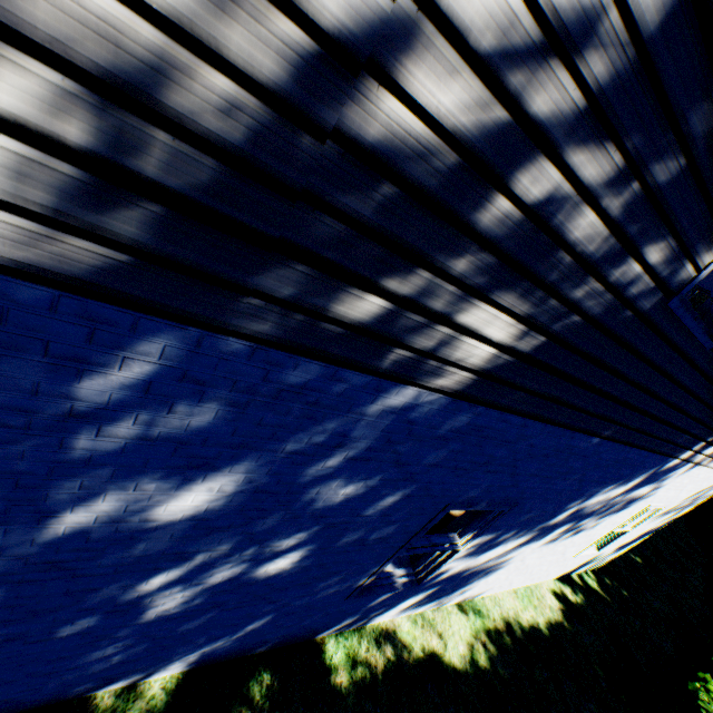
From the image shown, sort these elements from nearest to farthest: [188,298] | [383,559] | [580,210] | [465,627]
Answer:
[188,298], [580,210], [383,559], [465,627]

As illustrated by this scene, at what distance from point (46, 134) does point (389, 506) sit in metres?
2.42

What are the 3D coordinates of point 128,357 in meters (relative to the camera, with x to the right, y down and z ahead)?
(-0.71, 0.00, 1.12)

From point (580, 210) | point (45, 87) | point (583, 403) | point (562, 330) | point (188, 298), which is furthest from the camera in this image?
point (583, 403)

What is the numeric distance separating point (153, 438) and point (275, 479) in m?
0.65

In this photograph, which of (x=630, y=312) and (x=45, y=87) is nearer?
(x=45, y=87)

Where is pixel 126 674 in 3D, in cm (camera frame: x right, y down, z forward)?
(-178, 246, 275)

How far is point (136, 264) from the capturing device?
958 mm

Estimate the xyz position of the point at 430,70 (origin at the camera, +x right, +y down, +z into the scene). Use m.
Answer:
(0.19, -0.73, 0.91)

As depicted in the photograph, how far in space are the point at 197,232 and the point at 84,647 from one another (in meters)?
2.82

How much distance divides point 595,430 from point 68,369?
11.0 ft

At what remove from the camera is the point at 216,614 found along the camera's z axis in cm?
261

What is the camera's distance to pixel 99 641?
2.25 meters

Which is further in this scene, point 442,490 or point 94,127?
point 442,490

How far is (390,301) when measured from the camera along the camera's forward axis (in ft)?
4.36

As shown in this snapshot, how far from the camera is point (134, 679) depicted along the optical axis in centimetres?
287

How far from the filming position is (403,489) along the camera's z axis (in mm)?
2357

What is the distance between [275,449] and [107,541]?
2.94ft

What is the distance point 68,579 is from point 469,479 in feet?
7.91

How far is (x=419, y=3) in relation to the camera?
81 cm

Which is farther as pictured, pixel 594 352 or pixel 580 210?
pixel 594 352

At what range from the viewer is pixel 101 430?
1257 mm

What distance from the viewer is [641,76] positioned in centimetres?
110
